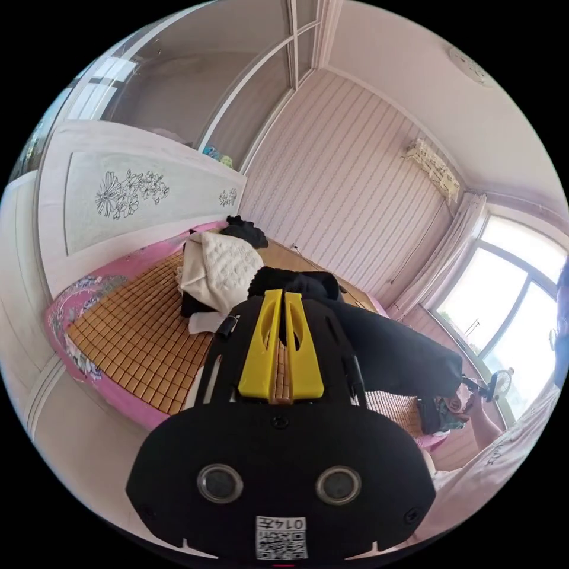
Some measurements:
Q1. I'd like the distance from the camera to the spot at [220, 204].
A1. 1.37 m

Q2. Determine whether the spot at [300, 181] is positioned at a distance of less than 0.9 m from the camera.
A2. nope

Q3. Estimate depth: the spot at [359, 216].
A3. 1.86 m

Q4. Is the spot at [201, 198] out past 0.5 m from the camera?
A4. yep

